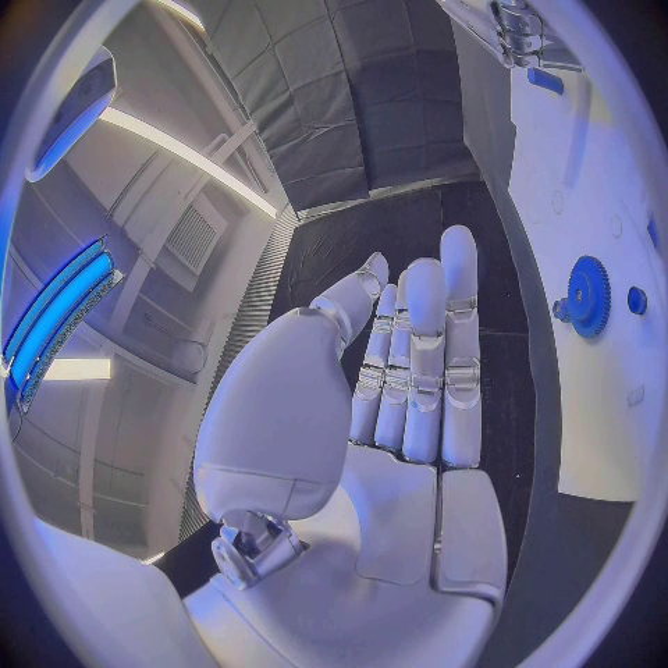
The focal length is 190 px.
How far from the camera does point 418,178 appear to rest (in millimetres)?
984

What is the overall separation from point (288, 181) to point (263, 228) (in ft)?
2.742

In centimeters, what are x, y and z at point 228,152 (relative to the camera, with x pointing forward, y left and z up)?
(145.7, 115.2, 155.8)

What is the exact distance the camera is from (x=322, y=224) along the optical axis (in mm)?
1258

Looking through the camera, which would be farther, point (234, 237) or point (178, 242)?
point (234, 237)

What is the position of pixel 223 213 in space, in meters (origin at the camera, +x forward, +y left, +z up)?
(1.669, 1.233, 1.057)

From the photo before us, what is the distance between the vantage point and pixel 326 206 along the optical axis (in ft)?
4.368

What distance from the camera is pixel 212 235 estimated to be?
1.582 m

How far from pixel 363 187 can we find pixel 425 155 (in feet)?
1.414

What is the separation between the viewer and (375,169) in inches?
40.29

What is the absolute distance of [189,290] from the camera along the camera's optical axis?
146.0 cm

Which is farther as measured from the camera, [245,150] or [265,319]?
[245,150]

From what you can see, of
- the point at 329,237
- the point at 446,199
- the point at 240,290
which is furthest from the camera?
the point at 240,290

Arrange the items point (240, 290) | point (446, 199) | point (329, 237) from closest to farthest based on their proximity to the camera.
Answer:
point (446, 199)
point (329, 237)
point (240, 290)

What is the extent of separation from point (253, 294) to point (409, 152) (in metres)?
1.342

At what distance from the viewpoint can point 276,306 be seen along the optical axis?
1.170 metres

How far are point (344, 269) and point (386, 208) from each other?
419mm

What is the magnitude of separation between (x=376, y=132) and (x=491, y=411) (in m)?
1.246

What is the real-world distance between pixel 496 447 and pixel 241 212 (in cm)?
258.0

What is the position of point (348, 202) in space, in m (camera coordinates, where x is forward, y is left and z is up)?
(1.219, -0.078, 0.758)

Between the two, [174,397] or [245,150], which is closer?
[174,397]

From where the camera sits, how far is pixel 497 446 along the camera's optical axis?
0.474 meters

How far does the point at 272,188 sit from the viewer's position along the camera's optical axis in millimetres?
1907
